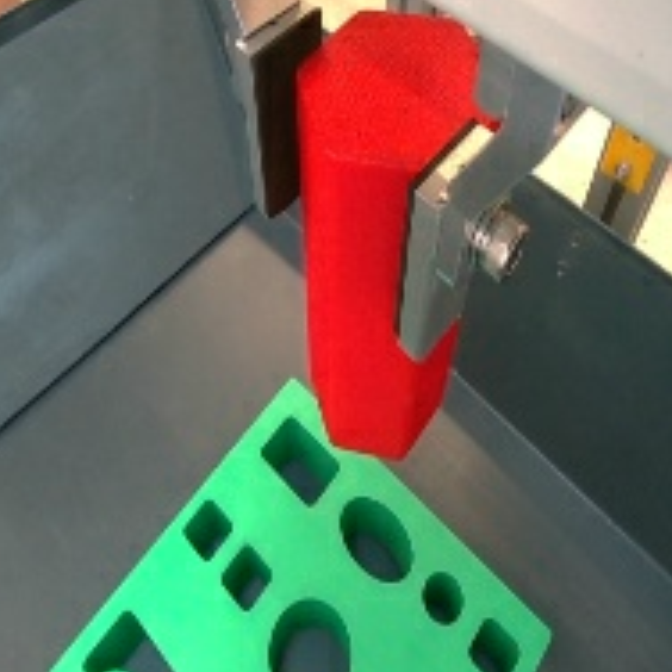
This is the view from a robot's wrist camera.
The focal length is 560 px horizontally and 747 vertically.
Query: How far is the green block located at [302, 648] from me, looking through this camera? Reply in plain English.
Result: Somewhere near 0.390 m.
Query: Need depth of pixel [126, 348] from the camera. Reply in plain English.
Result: It's about 0.517 m away.
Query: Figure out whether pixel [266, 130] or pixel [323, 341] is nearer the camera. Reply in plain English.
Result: Pixel [266, 130] is the nearer one.
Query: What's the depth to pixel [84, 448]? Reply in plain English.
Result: About 0.468 m from the camera.
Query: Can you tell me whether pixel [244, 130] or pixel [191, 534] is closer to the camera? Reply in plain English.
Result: Should be pixel [191, 534].
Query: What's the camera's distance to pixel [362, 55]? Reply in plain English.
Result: 0.144 m.
